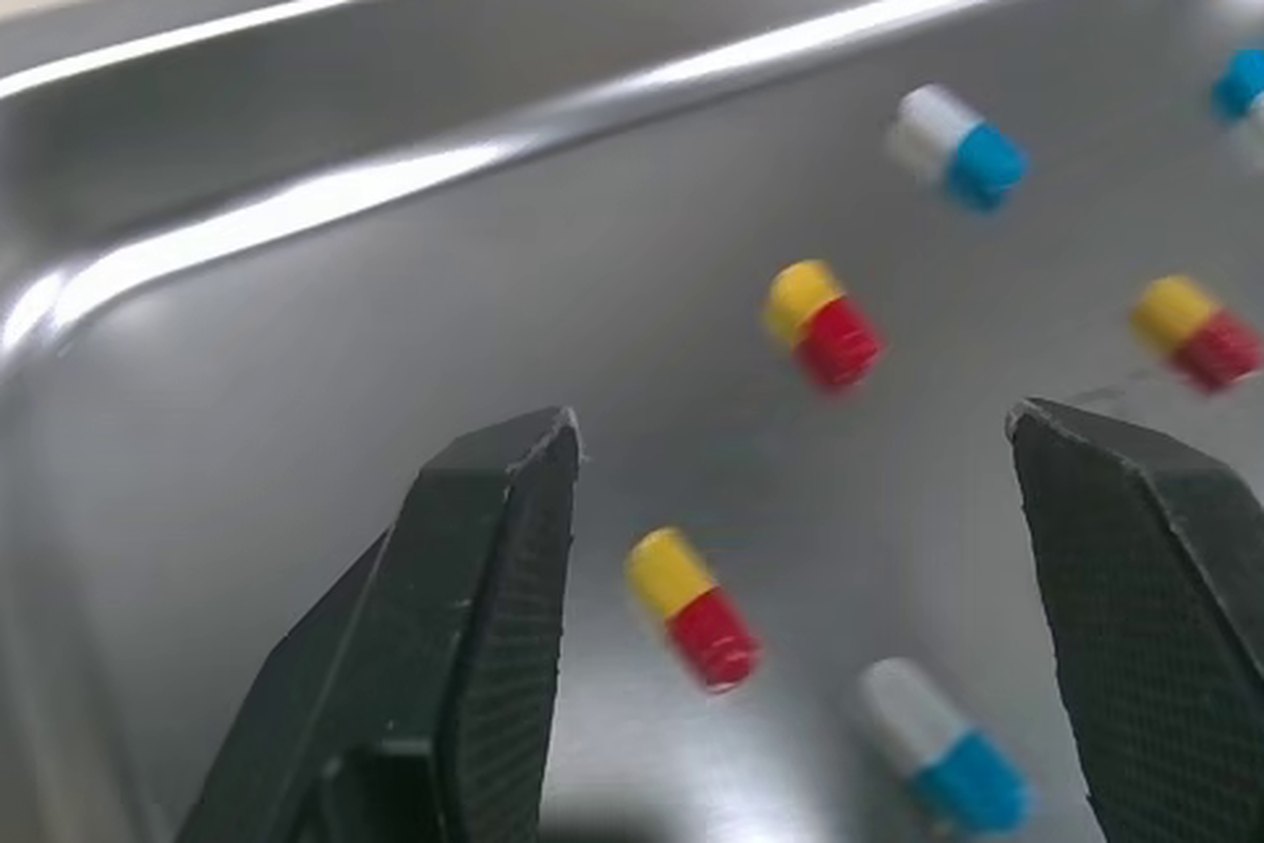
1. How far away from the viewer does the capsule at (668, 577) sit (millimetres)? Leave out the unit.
125
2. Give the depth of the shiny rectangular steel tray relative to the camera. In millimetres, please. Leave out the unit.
142
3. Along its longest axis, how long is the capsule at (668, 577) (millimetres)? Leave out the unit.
21
